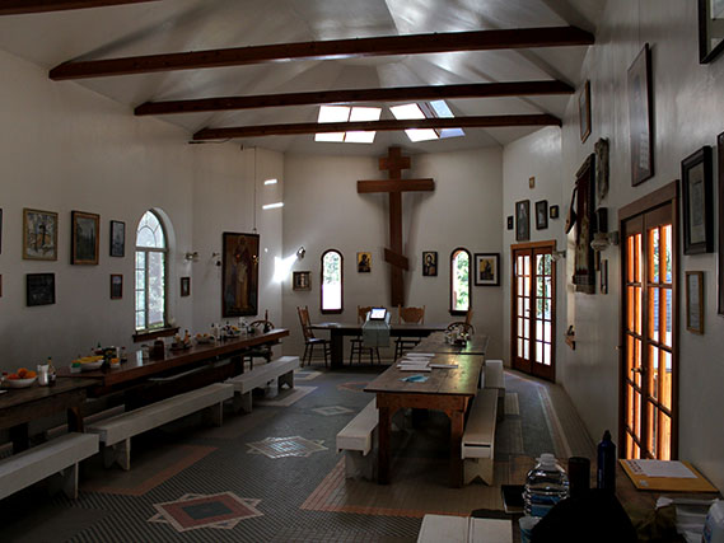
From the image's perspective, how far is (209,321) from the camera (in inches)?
447

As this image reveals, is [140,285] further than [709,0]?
Yes

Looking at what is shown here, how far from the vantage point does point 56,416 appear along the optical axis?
6.60 m

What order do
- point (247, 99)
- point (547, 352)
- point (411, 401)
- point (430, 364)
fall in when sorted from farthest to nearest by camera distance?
1. point (547, 352)
2. point (247, 99)
3. point (430, 364)
4. point (411, 401)

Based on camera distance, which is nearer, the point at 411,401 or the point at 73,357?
the point at 411,401

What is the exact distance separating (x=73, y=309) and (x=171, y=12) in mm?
4039

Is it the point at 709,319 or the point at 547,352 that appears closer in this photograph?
the point at 709,319

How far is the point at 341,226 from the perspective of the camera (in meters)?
13.8

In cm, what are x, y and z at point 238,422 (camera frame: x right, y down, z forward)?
(-161, 197, 771)

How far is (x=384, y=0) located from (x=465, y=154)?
18.3 ft

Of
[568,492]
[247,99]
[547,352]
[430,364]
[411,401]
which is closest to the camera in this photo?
[568,492]

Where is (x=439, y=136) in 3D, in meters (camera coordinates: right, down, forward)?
(1.74, -3.01, 13.20)

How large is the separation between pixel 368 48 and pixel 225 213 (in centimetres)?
593

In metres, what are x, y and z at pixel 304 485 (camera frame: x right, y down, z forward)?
(-0.52, 1.95, 5.39)

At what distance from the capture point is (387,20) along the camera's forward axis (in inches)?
343

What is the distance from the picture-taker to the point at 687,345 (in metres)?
3.19

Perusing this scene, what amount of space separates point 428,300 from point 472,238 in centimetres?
172

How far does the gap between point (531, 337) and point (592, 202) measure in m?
5.38

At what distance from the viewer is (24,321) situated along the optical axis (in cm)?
701

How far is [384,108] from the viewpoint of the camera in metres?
12.9

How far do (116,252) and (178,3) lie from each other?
3.64 meters

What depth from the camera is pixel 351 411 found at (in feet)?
27.5

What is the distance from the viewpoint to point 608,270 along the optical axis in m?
5.63
